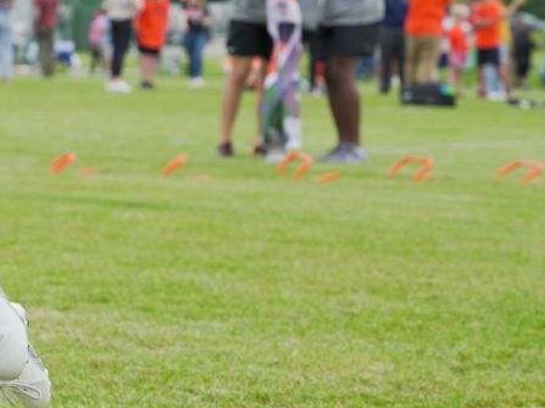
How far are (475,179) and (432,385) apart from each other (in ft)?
20.7

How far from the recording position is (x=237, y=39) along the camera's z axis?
1199cm

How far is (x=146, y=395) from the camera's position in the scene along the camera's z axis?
181 inches

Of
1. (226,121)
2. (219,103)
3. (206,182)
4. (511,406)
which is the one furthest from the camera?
(219,103)

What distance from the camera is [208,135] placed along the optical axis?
14705 mm

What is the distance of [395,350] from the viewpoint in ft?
17.4

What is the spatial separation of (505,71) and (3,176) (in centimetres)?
1545

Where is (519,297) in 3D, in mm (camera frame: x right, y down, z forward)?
(988, 375, 6377)

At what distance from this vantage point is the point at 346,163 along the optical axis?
11.7 meters

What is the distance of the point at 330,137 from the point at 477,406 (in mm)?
10459

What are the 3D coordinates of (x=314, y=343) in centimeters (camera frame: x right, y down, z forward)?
(14, 48, 535)

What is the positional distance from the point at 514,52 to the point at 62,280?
25.0 m

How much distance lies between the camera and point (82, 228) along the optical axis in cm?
783

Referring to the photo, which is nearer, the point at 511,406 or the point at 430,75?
the point at 511,406

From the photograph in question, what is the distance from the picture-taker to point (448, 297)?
6.32m

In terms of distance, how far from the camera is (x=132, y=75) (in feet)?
106

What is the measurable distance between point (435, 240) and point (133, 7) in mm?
18779

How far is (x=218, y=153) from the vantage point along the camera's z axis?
40.8ft

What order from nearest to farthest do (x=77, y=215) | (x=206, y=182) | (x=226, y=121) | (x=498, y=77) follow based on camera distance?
1. (x=77, y=215)
2. (x=206, y=182)
3. (x=226, y=121)
4. (x=498, y=77)

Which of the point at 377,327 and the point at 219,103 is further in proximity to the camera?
the point at 219,103

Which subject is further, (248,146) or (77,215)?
(248,146)

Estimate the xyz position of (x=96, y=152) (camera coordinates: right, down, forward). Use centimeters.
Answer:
(-144, -42, 1240)

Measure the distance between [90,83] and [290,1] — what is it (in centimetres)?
1508
